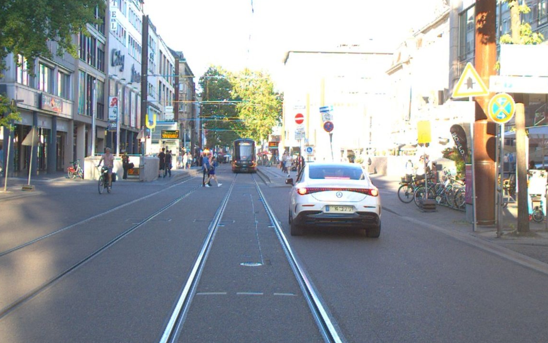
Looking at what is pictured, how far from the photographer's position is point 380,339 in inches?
265

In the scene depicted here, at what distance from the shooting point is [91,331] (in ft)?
22.5

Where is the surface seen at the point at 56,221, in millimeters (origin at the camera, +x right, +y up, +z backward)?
(-5073, -1117, -17972)

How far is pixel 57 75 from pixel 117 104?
60.5 ft

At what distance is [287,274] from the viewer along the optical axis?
10517 mm

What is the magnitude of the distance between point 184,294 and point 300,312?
1.64 meters

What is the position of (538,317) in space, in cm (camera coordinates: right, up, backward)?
(267, -141, -784)

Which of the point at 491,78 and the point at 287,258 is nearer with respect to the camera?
the point at 287,258

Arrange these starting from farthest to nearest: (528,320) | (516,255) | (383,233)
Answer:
(383,233) > (516,255) > (528,320)

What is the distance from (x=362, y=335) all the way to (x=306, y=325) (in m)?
0.64

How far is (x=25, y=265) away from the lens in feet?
36.3

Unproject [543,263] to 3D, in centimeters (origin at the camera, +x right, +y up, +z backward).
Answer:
(430, -141, -1236)

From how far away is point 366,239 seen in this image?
50.2 ft

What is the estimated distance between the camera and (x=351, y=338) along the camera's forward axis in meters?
6.77

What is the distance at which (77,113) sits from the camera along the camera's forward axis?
59092mm

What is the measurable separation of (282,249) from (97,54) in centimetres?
5786

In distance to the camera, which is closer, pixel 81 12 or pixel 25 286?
pixel 25 286

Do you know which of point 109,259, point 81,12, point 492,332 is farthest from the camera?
point 81,12

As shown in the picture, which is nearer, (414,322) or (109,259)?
(414,322)

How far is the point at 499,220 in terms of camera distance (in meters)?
19.2

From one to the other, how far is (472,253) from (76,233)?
25.3 feet

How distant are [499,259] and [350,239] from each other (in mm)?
3326

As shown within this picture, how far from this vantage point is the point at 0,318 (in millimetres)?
7532
